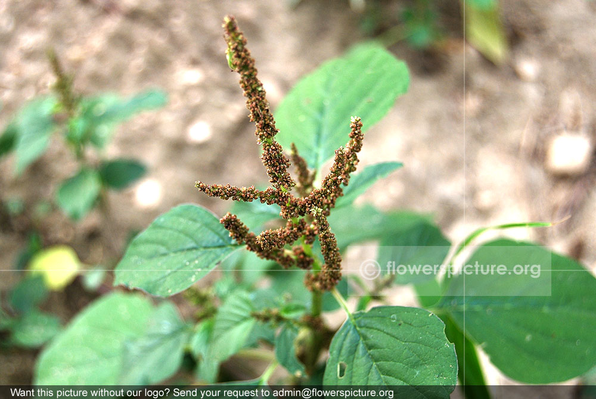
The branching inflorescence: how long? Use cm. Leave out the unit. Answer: 8.5
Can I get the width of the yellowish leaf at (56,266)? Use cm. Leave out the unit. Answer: 2.7
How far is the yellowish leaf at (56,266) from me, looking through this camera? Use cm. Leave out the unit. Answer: 35.6
